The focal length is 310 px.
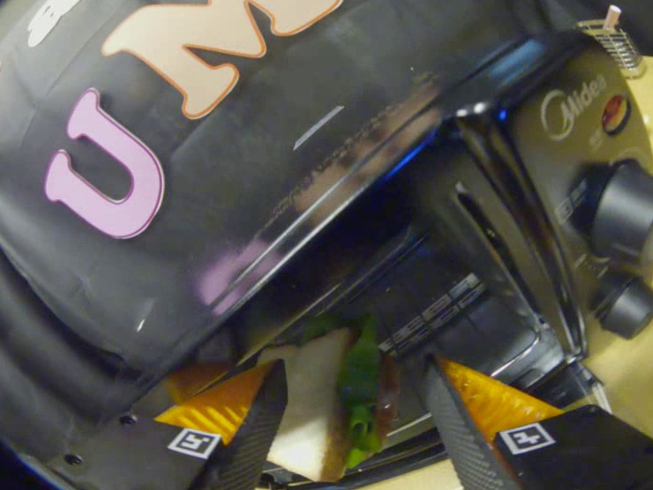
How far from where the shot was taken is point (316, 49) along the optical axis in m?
0.390

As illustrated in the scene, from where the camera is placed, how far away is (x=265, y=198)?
0.516 metres

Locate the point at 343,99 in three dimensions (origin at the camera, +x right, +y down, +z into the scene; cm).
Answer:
(2.2, -26.6, 43.9)

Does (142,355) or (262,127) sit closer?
(262,127)

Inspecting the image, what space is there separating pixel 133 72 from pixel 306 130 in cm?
34.4

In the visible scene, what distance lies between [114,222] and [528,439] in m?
0.663

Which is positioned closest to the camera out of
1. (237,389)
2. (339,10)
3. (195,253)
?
(237,389)

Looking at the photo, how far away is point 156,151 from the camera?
0.450 meters

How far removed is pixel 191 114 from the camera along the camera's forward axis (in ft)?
1.399

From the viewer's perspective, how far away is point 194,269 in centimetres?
57.1

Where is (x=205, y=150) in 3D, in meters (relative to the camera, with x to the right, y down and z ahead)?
(-0.204, -0.176, 0.462)

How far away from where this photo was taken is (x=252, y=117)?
443 millimetres

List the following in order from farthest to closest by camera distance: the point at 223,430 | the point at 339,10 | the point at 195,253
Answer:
the point at 195,253, the point at 339,10, the point at 223,430

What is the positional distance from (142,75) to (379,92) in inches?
16.13

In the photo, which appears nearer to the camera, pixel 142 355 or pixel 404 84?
pixel 404 84

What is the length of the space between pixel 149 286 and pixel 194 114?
0.403 m

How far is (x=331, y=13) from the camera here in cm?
35.5

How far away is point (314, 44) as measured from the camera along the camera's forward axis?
38.6 cm

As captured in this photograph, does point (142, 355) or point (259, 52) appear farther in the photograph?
point (142, 355)

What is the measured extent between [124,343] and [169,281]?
11.45 inches

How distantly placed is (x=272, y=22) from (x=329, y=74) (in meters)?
0.147

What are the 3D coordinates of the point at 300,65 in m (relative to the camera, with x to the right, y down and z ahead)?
(-0.050, -0.320, 0.404)

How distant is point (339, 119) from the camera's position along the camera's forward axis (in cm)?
45.6
